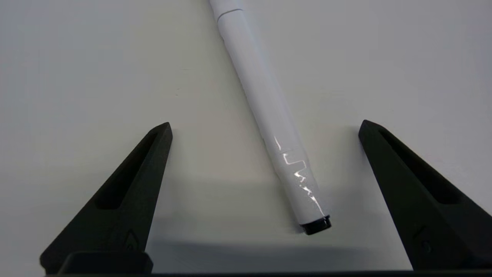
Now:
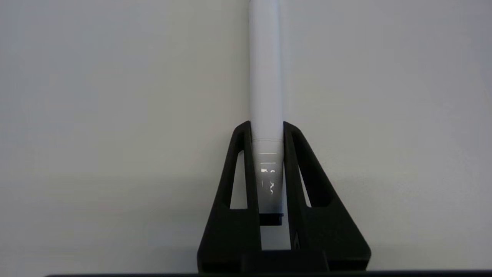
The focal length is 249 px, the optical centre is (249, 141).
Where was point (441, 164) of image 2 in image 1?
hidden
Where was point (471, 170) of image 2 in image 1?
[473, 192]
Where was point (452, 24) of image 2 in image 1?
[458, 46]
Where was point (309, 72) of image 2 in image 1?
[317, 84]
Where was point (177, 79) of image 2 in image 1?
[182, 81]
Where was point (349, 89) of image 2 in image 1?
[355, 103]
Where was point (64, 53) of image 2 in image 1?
[66, 46]
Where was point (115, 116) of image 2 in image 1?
[115, 114]
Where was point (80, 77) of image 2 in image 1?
[81, 71]
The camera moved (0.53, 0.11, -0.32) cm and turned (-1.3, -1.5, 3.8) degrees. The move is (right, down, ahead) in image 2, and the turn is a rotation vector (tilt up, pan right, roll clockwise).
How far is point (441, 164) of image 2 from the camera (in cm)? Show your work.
In image 1: hidden, so can't triangulate
Depth by eye ≈ 12.9 cm
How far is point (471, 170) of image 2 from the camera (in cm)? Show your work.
In image 1: (473, 192)
Lens distortion: small
Without the rotation = (473, 192) rotated by (1.3, 1.5, -3.8) degrees = (487, 172)
Disparity in x = 487 − 471 = 16 px
Pixels from centre = 487 − 249 = 238 px
Depth = (focal length × move right − pixels from centre × move ahead) / disparity = (249 × 0.53 − 238 × (-0.32)) / 16 = (131.97 − (-76.16)) / 16 = 208.13 / 16 = 13.0 cm
